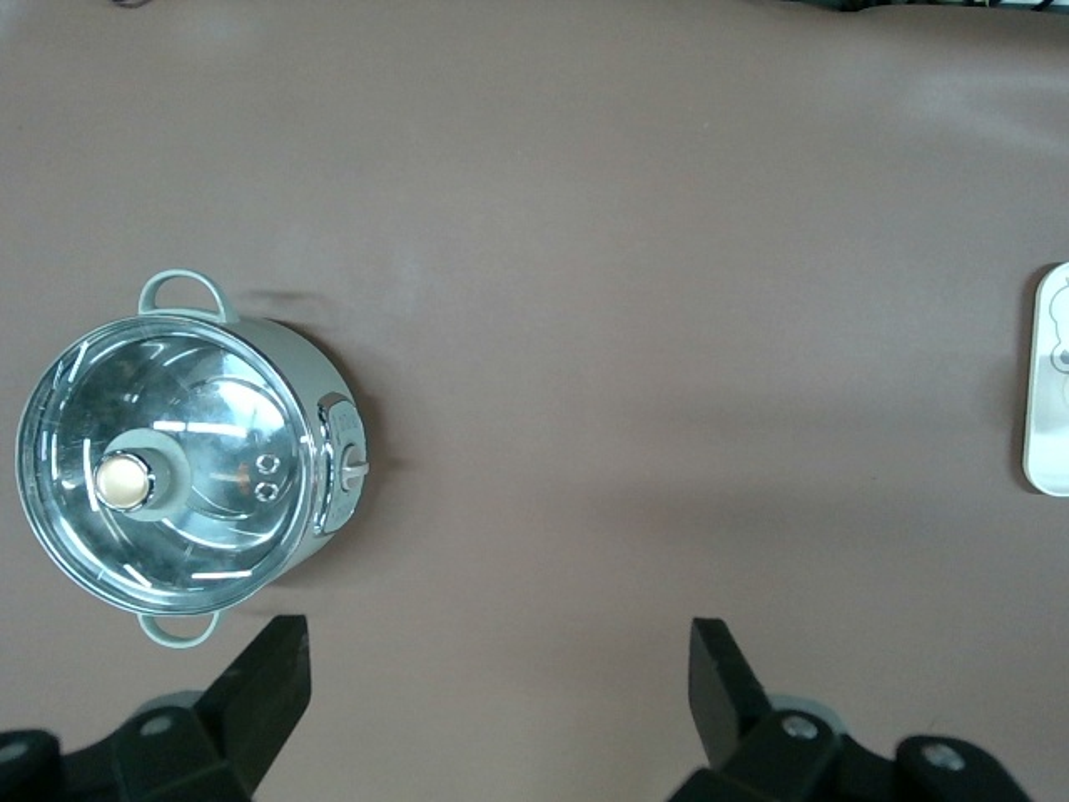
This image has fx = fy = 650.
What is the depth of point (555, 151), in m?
0.609
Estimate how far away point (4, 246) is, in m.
0.633
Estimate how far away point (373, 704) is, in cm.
66.0
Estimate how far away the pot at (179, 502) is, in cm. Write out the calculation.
Physical span ≈ 27.2 cm
Edge pixels: (57, 562), (315, 347)
Apparent span = √((315 − 57)² + (562 − 347)²) = 336 px
Distance from the camera = focal length × physical span ÷ apparent span = 650 × 27.2 ÷ 336 = 52.6 cm
